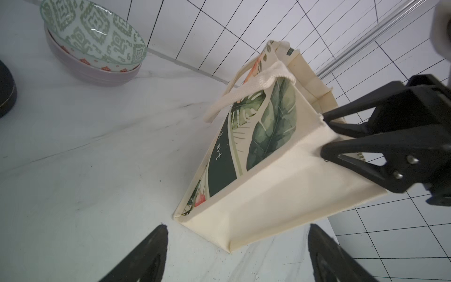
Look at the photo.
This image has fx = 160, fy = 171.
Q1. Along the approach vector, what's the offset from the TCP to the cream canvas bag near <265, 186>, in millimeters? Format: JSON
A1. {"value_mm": 87}

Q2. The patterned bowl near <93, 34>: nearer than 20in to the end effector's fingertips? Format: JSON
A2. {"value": true}

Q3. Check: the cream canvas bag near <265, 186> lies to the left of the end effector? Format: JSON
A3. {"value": false}

